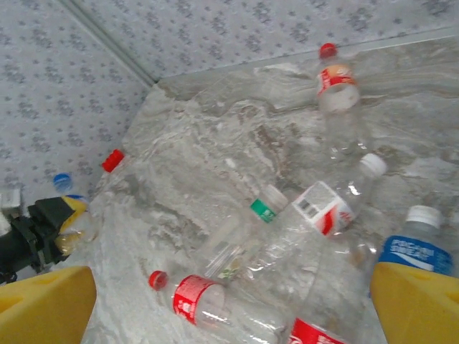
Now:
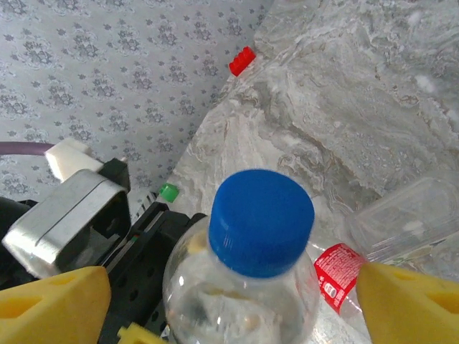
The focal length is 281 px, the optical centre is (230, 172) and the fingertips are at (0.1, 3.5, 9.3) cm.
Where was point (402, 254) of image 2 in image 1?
[225, 266]
